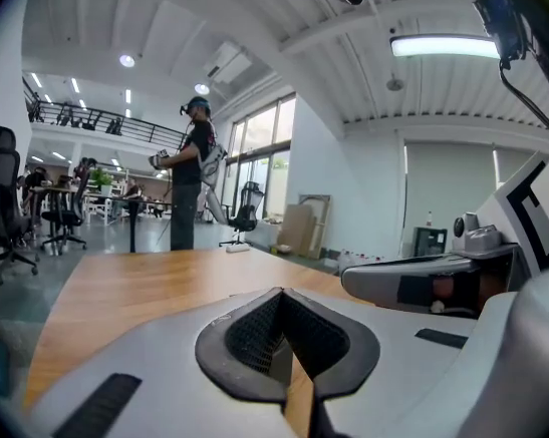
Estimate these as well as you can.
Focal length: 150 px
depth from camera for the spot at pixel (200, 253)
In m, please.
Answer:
0.839 meters
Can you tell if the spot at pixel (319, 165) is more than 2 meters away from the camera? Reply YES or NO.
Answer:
YES
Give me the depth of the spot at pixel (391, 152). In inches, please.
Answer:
80.3 inches
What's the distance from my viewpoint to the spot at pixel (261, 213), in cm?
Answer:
426.6 centimeters
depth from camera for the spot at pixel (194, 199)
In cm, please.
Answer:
121.2 centimeters
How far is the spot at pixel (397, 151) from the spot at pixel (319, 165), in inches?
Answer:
57.8 inches
